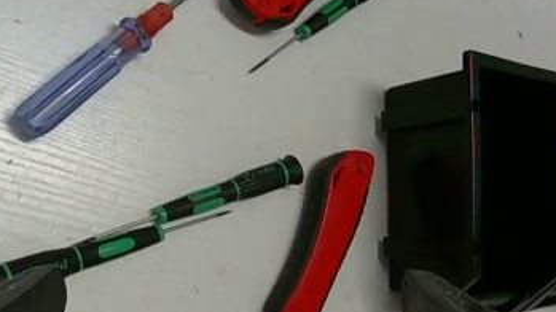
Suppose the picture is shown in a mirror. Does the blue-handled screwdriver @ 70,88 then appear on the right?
yes

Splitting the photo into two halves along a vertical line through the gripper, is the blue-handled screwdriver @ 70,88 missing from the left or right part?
right

